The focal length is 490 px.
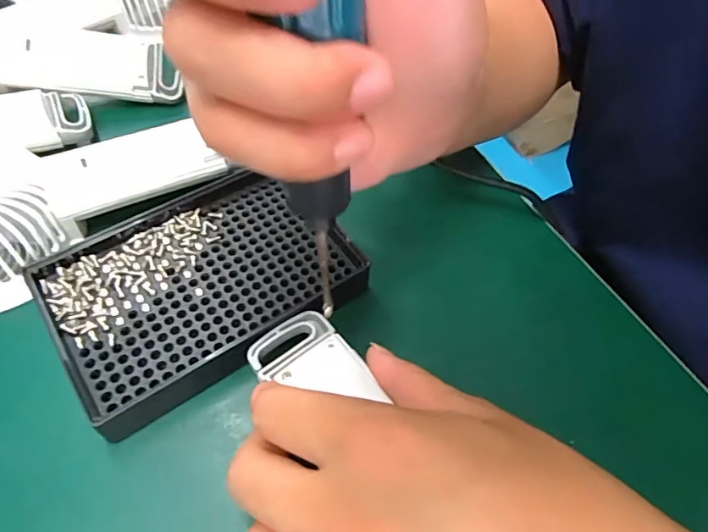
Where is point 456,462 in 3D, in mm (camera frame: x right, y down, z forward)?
(27, 52, 129)

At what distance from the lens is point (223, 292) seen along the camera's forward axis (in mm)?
237

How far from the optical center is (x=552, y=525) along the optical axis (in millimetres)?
122

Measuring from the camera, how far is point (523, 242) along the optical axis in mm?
285

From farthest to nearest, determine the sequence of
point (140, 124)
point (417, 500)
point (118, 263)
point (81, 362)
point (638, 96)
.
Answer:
point (140, 124) > point (638, 96) > point (118, 263) > point (81, 362) > point (417, 500)

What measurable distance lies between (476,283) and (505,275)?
18 millimetres

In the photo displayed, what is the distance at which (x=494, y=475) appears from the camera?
0.420 feet

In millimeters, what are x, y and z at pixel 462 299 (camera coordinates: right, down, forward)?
(57, 18, 259)

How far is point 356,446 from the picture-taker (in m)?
0.132

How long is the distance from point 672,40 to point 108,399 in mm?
307

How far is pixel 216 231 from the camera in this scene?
0.838ft

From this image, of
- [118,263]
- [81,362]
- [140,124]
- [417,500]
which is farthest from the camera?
[140,124]

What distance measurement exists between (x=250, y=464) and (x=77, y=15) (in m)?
0.324

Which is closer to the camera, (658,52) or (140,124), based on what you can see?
(658,52)

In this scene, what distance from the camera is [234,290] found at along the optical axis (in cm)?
23.8

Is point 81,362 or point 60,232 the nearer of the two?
point 81,362

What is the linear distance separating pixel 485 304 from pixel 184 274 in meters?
0.154

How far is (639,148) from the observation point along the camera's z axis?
0.281 metres

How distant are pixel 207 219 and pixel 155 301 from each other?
0.170 ft

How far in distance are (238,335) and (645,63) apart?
24.8cm

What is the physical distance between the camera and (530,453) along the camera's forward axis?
0.138m

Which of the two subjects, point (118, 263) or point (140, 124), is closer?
point (118, 263)

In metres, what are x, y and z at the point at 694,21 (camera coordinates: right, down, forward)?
(0.158, -0.113, 0.228)
